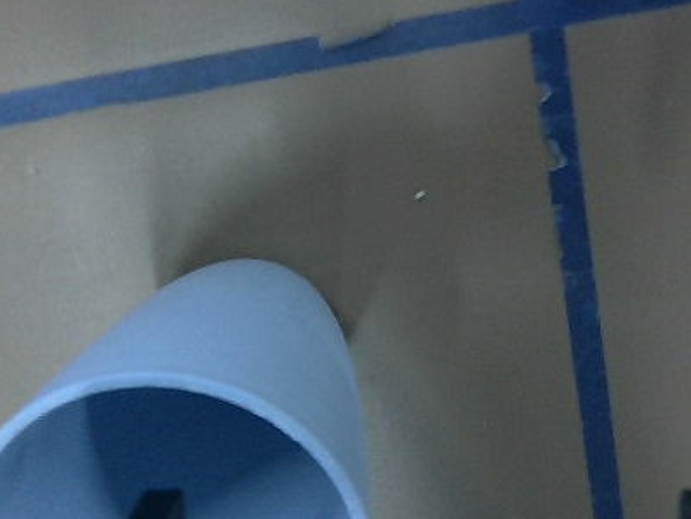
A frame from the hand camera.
How far from the camera would you say point (650, 474) is in inches?
9.8
How far from the camera would you say point (150, 258) is in inches?
9.0
How far from the camera would you say point (436, 14) is in inches?
7.9
How far from the camera would you say point (587, 476) is in inches?
9.9
